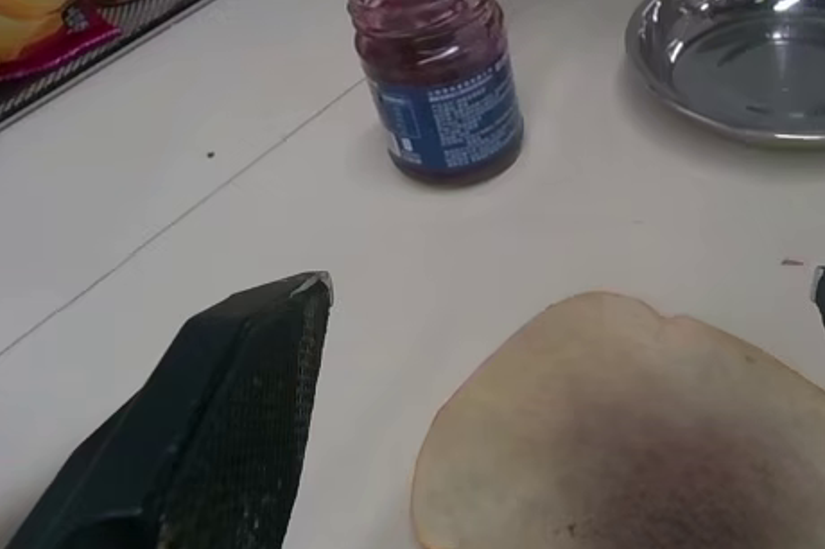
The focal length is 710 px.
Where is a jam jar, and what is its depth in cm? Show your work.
Location: (434, 54)
Opposite edges: (367, 80), (506, 54)
Span in pixels = √((506 − 367)² + (80 − 54)²) = 141 px
Physical span ≈ 5.3 cm
Distance = focal length × physical span / span in pixels = 710 × 5.3 / 141 = 26.7 cm
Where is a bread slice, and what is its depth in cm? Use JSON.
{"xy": [637, 490], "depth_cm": 18.0}
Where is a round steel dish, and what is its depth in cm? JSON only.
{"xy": [773, 47], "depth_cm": 32.1}
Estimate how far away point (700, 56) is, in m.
0.33
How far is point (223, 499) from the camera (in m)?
0.07
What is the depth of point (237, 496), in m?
0.07
